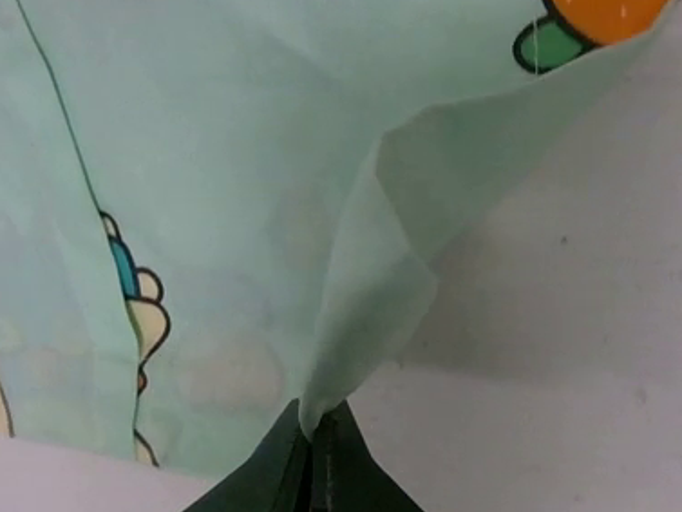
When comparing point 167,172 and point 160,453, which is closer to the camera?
point 167,172

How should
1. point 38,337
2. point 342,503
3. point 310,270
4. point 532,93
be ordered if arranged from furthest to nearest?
point 38,337
point 310,270
point 532,93
point 342,503

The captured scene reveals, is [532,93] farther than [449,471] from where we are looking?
No

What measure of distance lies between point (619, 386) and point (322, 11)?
0.301 feet

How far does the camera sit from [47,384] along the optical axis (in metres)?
0.201

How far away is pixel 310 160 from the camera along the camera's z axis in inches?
5.69

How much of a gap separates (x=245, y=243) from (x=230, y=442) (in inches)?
2.32

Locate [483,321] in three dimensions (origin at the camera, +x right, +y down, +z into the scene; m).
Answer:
(0.029, 0.013, 0.145)

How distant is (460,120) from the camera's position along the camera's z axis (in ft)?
0.430

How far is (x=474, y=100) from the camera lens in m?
0.129

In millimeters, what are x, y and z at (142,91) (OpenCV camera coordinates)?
(-41, -34, 152)

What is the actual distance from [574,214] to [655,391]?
0.040 meters

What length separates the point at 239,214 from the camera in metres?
0.156

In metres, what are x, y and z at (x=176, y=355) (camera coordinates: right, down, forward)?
(-0.041, 0.025, 0.179)

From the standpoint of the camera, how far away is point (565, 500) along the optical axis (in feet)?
0.510

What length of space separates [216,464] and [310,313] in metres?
0.060

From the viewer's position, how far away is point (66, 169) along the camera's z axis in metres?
0.167

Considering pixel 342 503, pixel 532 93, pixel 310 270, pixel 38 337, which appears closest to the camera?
pixel 342 503

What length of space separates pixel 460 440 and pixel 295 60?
0.088m

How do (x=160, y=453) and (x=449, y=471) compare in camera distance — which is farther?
(x=160, y=453)

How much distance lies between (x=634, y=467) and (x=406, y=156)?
0.081 m

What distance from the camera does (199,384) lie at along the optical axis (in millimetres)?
181

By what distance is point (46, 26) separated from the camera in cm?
15.4
